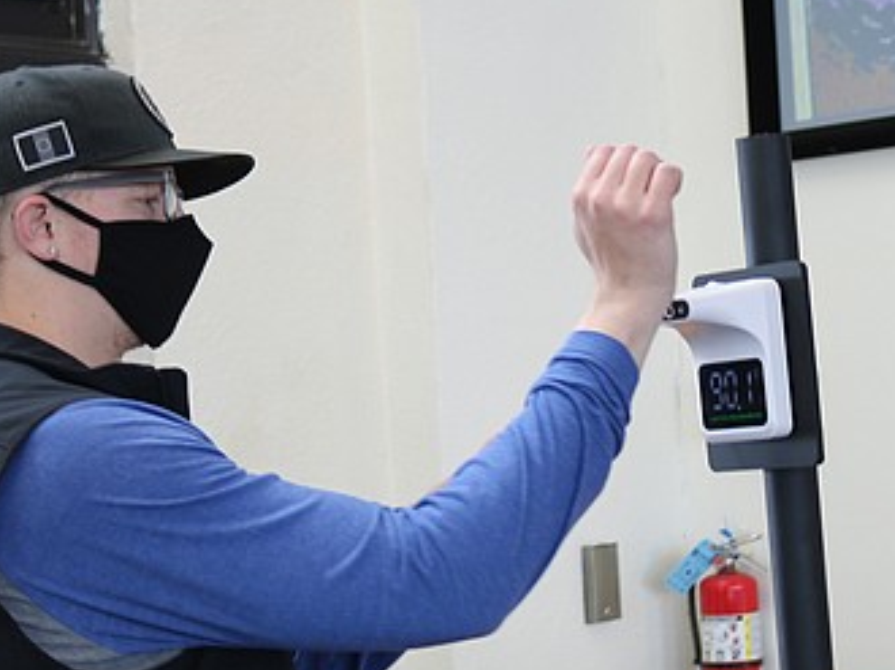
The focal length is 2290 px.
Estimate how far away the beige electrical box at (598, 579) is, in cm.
394.1
